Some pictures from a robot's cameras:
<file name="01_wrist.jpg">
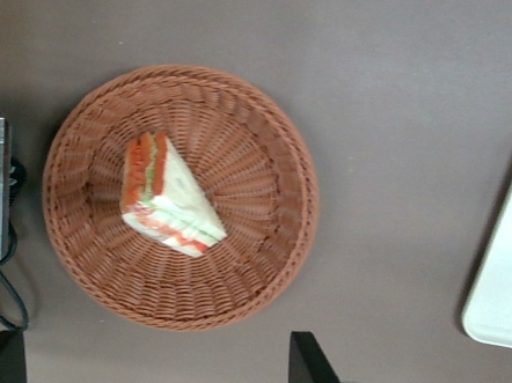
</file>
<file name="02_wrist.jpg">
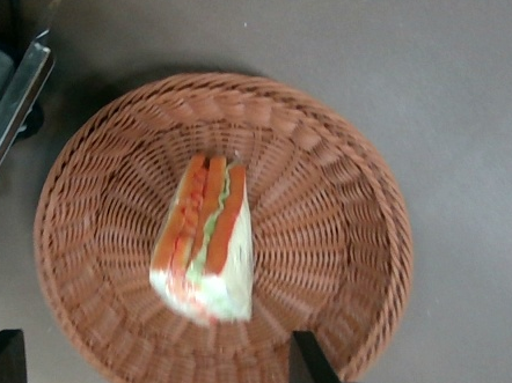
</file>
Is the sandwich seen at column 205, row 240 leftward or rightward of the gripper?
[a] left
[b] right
b
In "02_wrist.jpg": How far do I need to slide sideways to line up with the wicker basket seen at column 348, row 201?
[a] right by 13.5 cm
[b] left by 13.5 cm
a
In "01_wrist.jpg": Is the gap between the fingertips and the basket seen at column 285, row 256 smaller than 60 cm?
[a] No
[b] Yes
b
